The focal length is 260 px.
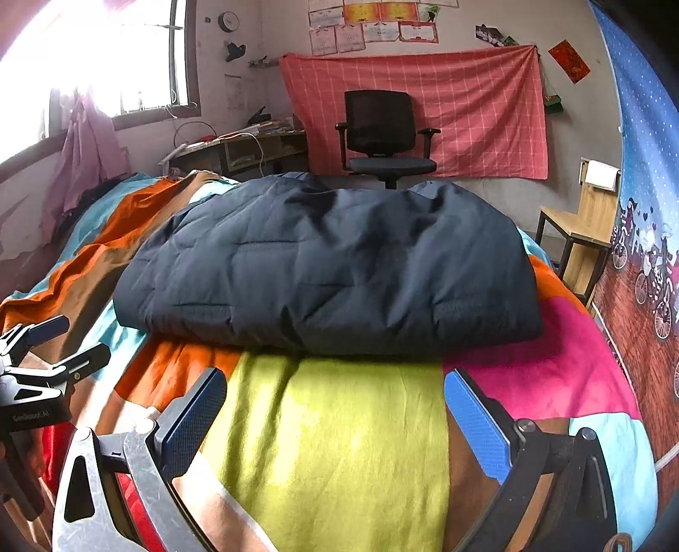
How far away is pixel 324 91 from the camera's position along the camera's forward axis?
145.7cm

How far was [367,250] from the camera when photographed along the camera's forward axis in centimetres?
21.8

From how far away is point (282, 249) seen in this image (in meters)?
0.230

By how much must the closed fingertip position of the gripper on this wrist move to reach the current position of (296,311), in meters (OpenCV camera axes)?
(-0.033, -0.022, 0.077)

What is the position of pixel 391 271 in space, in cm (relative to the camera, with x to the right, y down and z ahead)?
(4.5, -1.8, 20.9)

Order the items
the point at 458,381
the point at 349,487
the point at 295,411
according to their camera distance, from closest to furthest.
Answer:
the point at 458,381 → the point at 349,487 → the point at 295,411

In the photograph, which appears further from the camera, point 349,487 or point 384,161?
point 384,161

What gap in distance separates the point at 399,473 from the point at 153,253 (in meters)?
0.400

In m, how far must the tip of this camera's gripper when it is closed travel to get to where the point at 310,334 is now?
0.083

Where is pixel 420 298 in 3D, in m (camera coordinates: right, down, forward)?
(0.063, 0.003, 0.191)

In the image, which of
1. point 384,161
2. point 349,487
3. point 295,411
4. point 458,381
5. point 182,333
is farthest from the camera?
point 384,161

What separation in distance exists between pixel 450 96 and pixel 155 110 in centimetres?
179.9

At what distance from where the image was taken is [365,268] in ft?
0.684

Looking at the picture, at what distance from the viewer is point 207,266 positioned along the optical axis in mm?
240

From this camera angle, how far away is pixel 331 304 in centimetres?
20.2

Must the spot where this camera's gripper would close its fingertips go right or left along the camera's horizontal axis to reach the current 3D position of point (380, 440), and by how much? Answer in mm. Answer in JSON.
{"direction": "right", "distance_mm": 33}

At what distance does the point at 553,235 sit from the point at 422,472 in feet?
7.507

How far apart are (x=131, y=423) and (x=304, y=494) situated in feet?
0.734

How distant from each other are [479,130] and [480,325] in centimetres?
189.3

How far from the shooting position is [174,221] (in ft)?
1.192

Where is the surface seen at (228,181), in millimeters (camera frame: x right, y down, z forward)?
(-393, -409, 840)

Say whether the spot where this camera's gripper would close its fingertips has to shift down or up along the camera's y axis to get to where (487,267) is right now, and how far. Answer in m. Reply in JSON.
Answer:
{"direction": "up", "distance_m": 0.059}

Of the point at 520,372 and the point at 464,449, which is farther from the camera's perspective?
the point at 520,372

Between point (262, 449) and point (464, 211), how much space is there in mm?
303

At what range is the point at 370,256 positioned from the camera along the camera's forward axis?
0.216 m

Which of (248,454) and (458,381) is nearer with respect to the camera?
(458,381)

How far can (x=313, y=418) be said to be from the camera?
0.205 metres
